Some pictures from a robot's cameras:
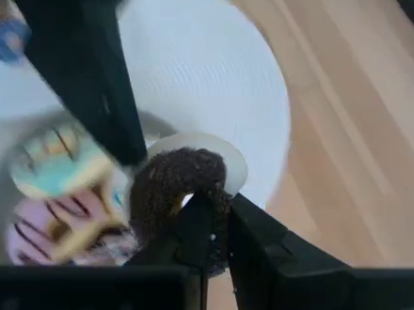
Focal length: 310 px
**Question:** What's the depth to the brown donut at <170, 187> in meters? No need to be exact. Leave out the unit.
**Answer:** 0.11

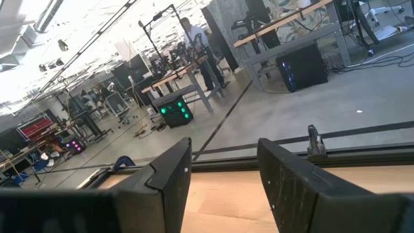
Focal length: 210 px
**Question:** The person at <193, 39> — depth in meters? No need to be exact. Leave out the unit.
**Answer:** 3.44

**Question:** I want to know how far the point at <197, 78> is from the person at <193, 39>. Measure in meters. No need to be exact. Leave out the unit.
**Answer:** 0.70

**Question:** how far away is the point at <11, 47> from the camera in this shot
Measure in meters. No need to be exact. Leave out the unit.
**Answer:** 3.96

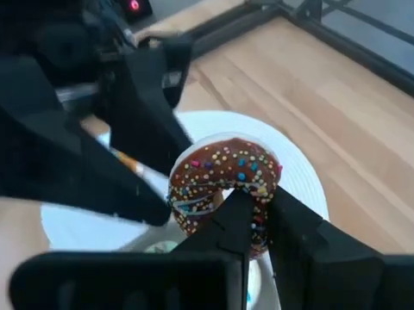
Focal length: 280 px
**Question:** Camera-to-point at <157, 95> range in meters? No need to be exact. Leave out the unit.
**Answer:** 0.15

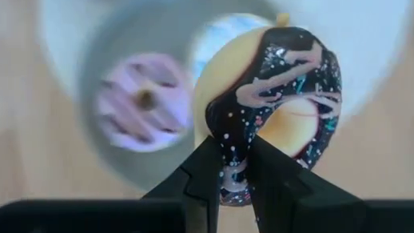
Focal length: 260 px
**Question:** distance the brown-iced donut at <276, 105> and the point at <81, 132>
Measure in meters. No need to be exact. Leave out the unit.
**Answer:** 0.20

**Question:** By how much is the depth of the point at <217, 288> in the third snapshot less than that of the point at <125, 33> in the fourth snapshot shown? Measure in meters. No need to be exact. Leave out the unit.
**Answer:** 0.21

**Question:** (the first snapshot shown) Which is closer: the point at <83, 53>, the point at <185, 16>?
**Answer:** point at <83, 53>

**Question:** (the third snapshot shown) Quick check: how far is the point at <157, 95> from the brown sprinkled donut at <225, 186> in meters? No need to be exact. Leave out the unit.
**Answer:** 0.08

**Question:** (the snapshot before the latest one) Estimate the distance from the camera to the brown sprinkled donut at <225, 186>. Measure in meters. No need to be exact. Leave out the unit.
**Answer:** 0.10

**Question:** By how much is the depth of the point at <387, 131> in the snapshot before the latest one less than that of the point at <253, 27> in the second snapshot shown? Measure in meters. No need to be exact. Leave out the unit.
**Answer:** 2.27

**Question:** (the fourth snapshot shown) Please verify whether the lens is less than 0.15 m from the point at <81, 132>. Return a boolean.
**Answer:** false

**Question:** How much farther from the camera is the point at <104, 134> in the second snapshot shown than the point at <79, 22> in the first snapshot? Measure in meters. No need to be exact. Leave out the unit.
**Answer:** 4.56

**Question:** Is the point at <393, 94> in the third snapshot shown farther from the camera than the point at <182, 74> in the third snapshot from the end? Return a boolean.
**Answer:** false

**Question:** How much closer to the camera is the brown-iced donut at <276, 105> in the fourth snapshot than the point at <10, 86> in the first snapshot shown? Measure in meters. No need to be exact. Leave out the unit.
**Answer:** 0.20

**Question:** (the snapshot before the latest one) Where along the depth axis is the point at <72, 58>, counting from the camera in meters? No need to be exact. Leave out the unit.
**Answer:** 0.15

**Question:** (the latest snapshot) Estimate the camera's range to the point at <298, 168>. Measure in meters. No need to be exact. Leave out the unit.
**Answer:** 0.07

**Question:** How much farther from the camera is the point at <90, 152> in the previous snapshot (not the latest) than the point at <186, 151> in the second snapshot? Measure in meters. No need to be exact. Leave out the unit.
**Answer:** 0.03

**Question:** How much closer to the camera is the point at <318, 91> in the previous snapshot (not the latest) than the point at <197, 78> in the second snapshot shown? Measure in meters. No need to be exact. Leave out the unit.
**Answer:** 3.38

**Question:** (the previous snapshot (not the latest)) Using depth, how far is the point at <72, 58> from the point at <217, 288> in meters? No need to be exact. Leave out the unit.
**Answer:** 0.15

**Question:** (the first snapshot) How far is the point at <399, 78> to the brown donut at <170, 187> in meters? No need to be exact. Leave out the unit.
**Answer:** 0.38

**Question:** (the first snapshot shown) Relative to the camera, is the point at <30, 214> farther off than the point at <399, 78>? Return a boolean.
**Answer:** false

